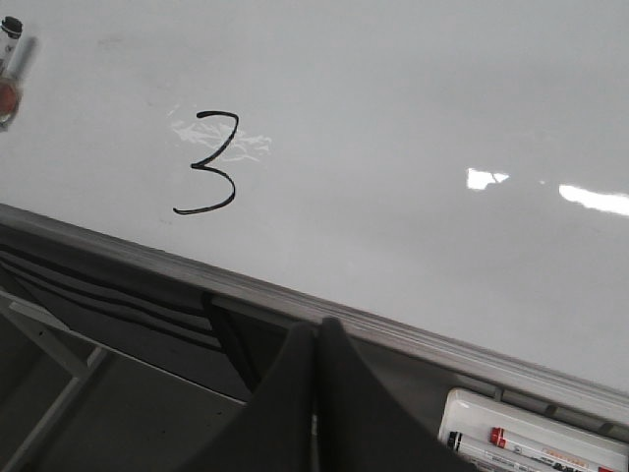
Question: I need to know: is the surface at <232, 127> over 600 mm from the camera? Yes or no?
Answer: no

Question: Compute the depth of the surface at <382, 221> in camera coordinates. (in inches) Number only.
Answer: 12.2

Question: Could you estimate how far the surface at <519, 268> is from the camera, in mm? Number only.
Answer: 281

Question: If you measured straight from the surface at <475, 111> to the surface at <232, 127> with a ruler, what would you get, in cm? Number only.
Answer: 16.5

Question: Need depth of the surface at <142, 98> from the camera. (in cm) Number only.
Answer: 37.1

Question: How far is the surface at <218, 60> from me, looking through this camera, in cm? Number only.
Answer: 33.7

